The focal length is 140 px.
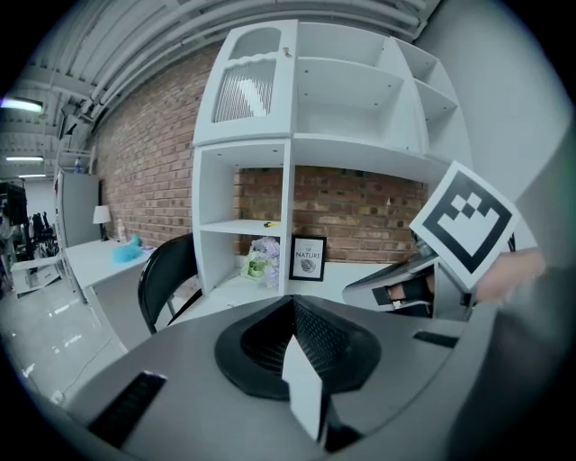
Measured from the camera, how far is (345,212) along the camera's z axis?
62.9cm

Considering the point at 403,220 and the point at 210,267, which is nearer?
the point at 210,267

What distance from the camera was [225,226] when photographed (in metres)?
0.394

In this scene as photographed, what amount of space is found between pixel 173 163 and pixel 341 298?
118.3 cm

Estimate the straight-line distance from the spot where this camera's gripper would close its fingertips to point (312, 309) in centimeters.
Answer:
2.8

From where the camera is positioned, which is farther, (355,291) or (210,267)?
(210,267)

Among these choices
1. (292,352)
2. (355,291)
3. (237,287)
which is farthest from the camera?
(237,287)

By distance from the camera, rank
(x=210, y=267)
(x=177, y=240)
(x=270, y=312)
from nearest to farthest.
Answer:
(x=270, y=312) < (x=177, y=240) < (x=210, y=267)

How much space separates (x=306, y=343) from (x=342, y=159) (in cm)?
51.8

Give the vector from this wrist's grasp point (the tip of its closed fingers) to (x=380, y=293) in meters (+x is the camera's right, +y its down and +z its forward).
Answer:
(0.080, 0.011, 0.002)

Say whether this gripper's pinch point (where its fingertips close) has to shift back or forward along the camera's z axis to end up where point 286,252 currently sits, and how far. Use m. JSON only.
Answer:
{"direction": "forward", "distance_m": 0.293}

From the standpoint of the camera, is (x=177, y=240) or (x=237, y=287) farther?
(x=237, y=287)

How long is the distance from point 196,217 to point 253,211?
31.8 cm

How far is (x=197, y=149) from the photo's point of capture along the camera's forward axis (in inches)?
13.25

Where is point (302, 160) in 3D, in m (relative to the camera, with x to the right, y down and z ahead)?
(0.049, -0.263, 0.495)

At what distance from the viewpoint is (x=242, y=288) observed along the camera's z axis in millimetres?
475

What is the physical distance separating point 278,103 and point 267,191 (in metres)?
0.398

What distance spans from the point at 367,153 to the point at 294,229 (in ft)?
1.452

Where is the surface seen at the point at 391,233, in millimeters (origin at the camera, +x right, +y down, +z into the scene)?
(531, 28, 623)

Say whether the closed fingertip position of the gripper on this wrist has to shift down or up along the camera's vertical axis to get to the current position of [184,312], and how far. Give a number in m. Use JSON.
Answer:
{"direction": "down", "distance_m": 0.207}

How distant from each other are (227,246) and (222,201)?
19.3 centimetres

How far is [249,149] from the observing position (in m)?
0.353

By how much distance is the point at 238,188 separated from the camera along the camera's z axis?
0.655 metres

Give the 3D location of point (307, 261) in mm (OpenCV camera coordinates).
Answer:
(77, 148, 593)

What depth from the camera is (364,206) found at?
2.021 feet

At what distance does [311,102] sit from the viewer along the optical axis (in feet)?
1.591

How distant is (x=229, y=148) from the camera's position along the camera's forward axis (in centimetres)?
33.8
